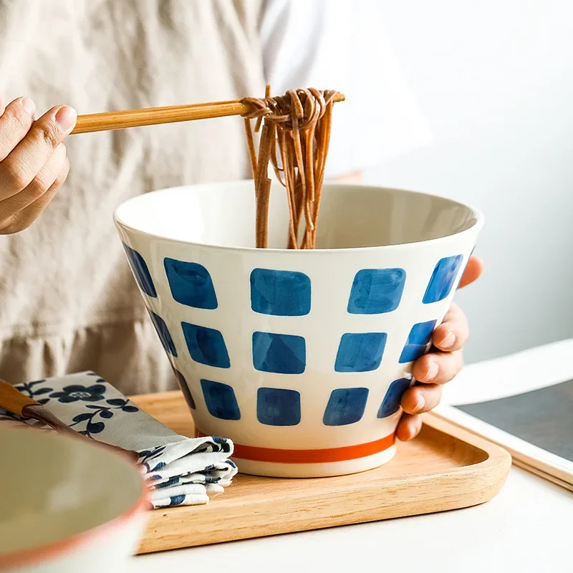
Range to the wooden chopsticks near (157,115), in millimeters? 595 millimeters.
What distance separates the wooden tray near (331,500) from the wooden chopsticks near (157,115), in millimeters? 208 millimeters.
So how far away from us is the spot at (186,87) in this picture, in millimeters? 826 millimeters.
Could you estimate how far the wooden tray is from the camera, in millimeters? 583 millimeters.
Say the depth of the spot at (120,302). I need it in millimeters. 827 millimeters.
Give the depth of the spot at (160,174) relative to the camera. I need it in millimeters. 827 millimeters.
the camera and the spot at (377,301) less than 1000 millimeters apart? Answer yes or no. Yes.
